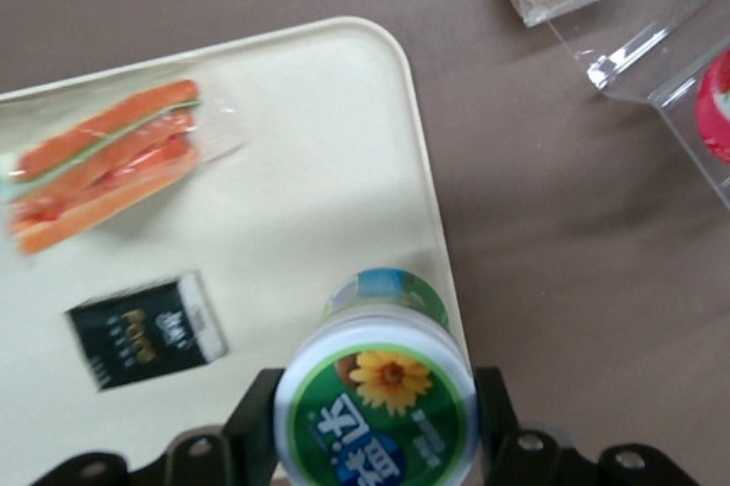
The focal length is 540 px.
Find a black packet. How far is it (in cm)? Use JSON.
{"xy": [150, 331], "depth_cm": 30.7}
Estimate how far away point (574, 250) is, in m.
0.320
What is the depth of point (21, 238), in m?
0.218
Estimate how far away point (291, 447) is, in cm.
13.6
